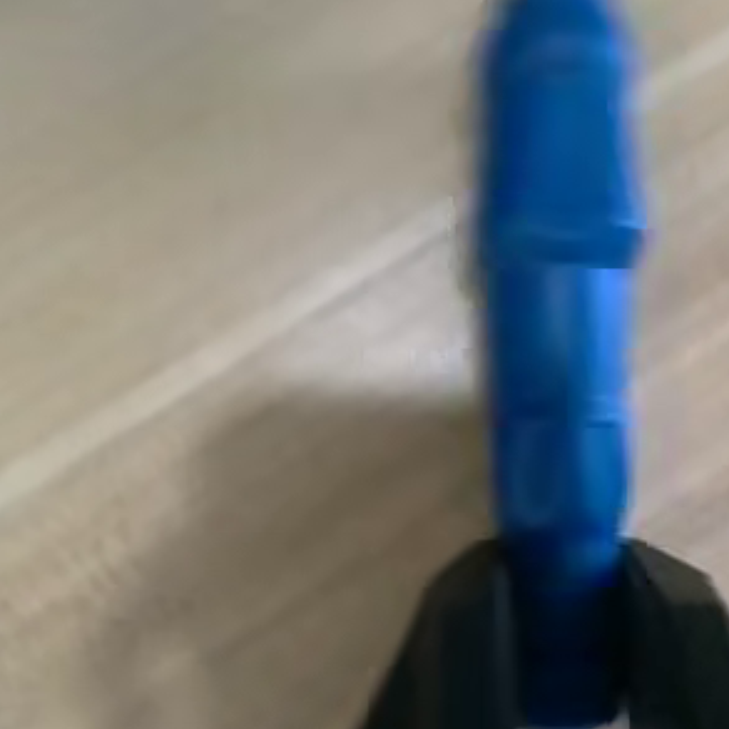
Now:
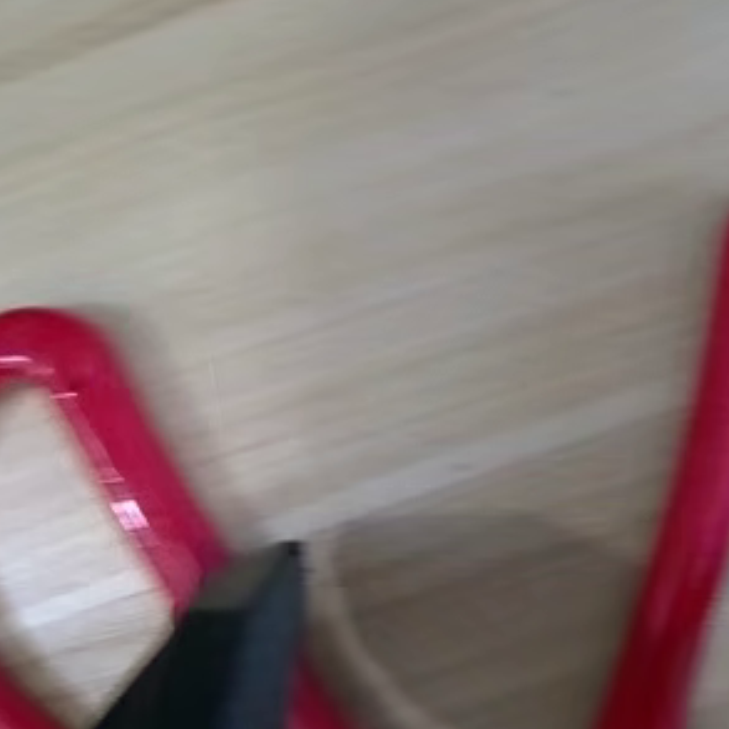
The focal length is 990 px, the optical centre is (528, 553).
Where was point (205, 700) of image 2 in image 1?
on the gripper
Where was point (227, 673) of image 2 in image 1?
on the gripper
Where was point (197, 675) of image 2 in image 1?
on the gripper
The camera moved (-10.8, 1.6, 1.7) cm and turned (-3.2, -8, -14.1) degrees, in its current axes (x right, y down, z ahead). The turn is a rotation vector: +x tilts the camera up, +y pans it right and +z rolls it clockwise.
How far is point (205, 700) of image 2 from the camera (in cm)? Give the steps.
Match in image 1: it moves with the camera, so can't triangulate
Depth ≈ 8.9 cm
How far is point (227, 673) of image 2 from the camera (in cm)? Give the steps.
Match in image 1: it moves with the camera, so can't triangulate
Depth ≈ 9.2 cm
